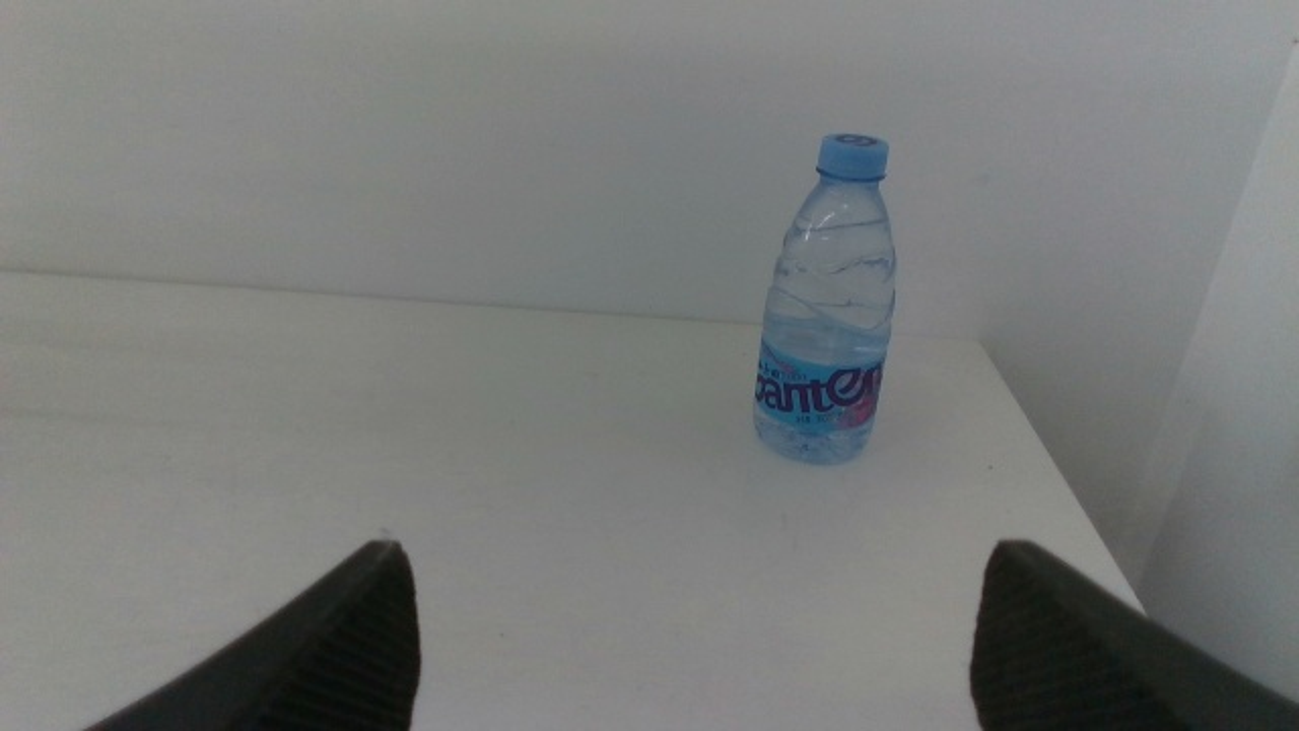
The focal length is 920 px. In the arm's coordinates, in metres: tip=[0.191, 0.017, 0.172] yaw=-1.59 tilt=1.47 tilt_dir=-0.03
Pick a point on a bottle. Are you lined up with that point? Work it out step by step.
Bottle: pixel (827, 317)
Going straight down, the gripper lands: below the image
Offset right in the image ≈ 0.088 m
Offset up in the image ≈ 0.320 m
Image right, in the arm's axes = (cos(yaw), sin(yaw)) = (cos(-1.59), sin(-1.59)) = (-0.019, -1.000)
Image up, in the arm's axes = (-sin(yaw), cos(yaw)) = (1.000, -0.019)
Move = offset right * image right + offset up * image up = 0.088 * (-0.019, -1.000) + 0.320 * (1.000, -0.019) = (0.318, -0.094) m
Goal = tip + move = (0.191, 0.017) + (0.318, -0.094) = (0.509, -0.077) m
Length of the move = sqrt(0.318^2 + (-0.094)^2) = 0.332 m
Lined up (within 0.02 m)? 0.332 >= 0.02, so no
